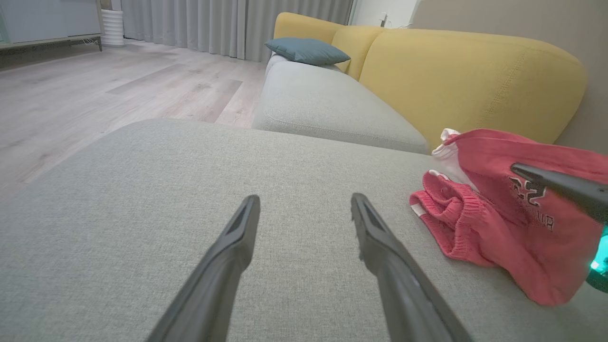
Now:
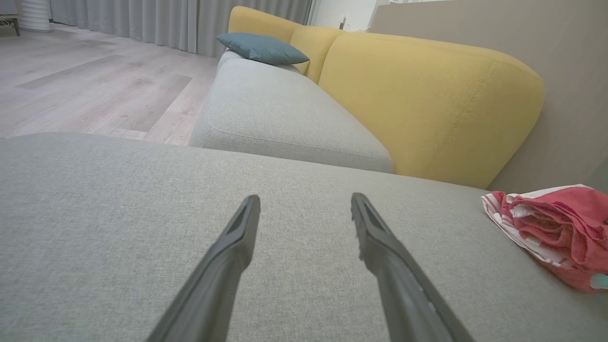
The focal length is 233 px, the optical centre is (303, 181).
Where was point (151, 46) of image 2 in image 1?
[206, 55]
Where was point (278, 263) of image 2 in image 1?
[330, 195]
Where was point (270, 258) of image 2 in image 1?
[324, 192]
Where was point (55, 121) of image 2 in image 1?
[139, 119]
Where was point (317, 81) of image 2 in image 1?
[358, 78]
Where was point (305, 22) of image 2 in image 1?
[346, 22]
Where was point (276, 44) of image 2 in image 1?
[319, 46]
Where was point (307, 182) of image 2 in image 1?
[349, 153]
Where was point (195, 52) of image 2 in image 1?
[244, 58]
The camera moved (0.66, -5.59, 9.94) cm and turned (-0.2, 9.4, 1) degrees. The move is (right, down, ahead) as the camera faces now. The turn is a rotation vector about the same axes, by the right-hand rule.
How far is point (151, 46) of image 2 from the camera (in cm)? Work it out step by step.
In image 1: (206, 55)
Lens distortion: small
Without the rotation = (206, 55) rotated by (0.2, -9.4, -1) degrees = (155, 45)
Shift in x = 155 - 151 = 4 px, too small to triangulate
Depth ≈ 271.0 cm
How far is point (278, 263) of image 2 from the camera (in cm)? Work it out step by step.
In image 1: (330, 195)
Lens distortion: small
Without the rotation = (330, 195) rotated by (0.2, -9.4, -1) degrees = (292, 194)
Shift in y = 194 - 263 = -69 px
Pixels from centre = 194 - 181 = 13 px
Depth = (focal length * move down - pixels from centre * move ahead) / shift = (233 * (-5.59) - 13 * 9.94) / (-69) = (-1302.47 - 129.22) / (-69) = -1431.69 / (-69) = 20.7 cm
